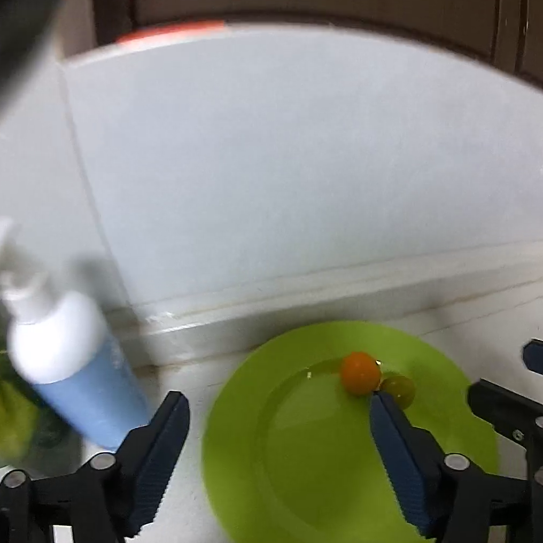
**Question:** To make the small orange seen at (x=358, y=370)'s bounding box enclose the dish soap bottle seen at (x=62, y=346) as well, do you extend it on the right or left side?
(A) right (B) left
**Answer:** B

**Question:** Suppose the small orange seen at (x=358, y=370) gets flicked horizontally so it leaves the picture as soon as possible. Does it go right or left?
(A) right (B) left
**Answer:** A

